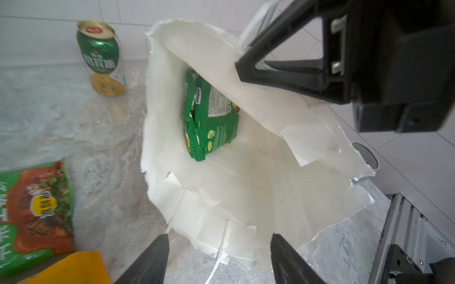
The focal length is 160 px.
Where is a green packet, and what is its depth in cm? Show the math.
Pixel: (35, 190)
Edges: (32, 168), (37, 264)
Span in pixels = sqrt((37 - 32)**2 + (264 - 168)**2) = 96 px
True span ~ 11.5 cm
Distance = focal length * true span / span in pixels = 160 * 11.5 / 96 = 19.2 cm
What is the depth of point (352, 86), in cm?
10.8
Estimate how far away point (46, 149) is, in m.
0.26
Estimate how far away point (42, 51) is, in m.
0.35
